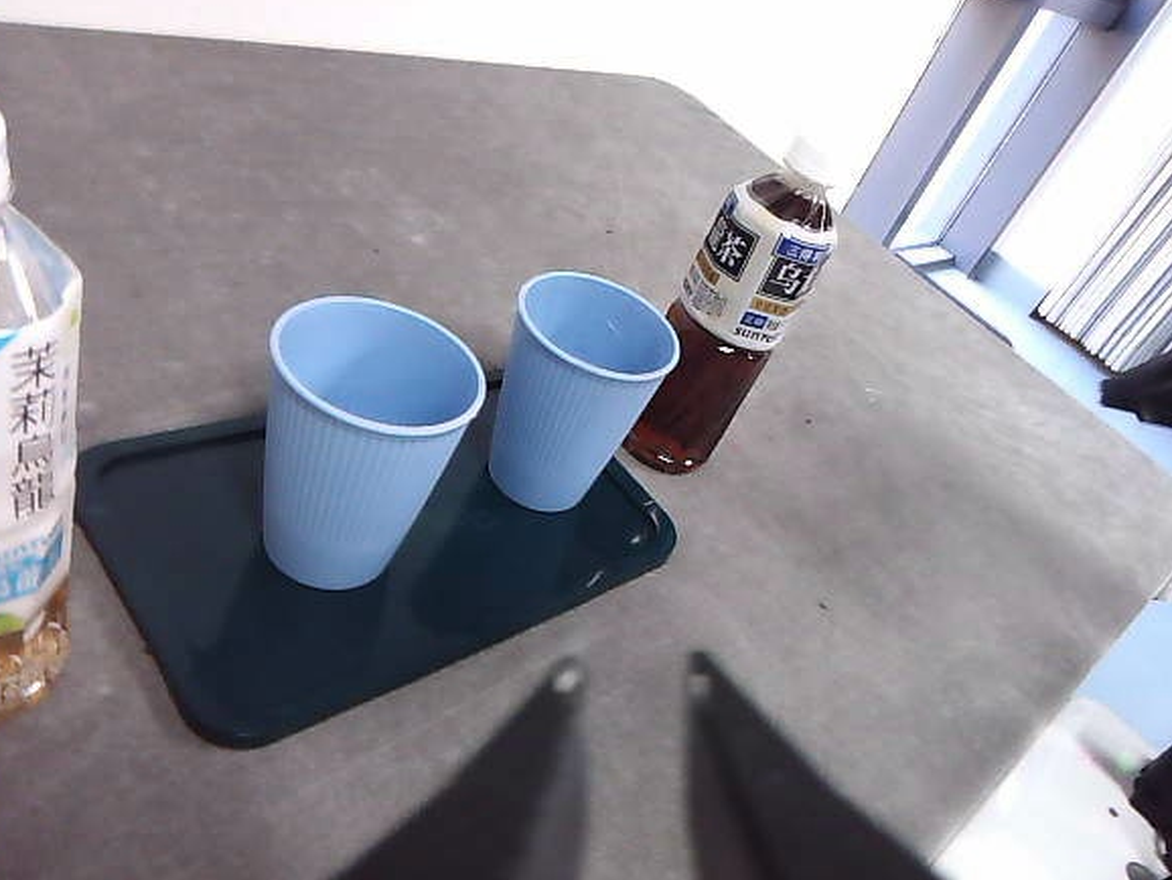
Tap the cup on its left side, camera view. Does the cup end up closer or farther, relative to the dark bottle @ (x=769, y=242)?
(1) farther
(2) closer
(2) closer
Drawing a vertical divider line midway between the cup and the dark bottle @ (x=769, y=242), which side of it is the dark bottle @ (x=769, y=242) on, left or right?
(1) right
(2) left
(1) right
Which of the cup or the dark bottle @ (x=769, y=242) leaves more empty space between itself and the top of the image?
(1) the dark bottle
(2) the cup
(2) the cup
